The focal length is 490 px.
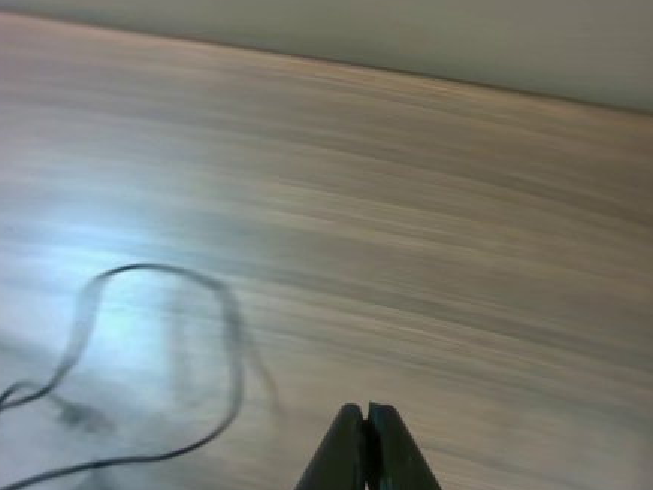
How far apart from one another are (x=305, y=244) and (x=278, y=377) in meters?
0.114

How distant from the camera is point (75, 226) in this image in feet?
1.503

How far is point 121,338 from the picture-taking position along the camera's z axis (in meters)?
0.418

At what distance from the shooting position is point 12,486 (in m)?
0.390

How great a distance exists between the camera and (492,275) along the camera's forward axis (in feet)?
1.307

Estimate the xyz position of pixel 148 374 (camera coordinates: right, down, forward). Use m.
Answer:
(-0.143, 0.105, 0.406)

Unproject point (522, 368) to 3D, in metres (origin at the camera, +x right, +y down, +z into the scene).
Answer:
(0.156, 0.098, 0.371)

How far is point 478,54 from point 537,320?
245mm

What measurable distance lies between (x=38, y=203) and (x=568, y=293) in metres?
0.480

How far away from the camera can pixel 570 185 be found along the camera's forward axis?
41.6 cm

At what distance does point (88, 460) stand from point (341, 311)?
8.92 inches

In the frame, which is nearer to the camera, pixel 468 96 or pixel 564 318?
pixel 564 318

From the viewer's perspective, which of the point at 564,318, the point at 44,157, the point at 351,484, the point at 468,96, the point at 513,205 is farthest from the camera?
the point at 44,157

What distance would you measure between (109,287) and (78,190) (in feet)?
0.340

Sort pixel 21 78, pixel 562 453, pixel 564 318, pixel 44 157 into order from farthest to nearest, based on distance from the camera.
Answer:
pixel 21 78
pixel 44 157
pixel 564 318
pixel 562 453

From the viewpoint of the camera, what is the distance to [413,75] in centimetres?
47.1

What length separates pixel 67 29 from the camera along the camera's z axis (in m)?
0.538

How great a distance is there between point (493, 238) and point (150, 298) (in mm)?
299

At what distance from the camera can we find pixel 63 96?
0.509 m

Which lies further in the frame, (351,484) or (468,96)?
(468,96)

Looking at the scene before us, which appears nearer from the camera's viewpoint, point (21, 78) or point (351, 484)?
point (351, 484)

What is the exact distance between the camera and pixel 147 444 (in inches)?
15.27

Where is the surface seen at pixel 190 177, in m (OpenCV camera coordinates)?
(-0.124, -0.063, 0.462)
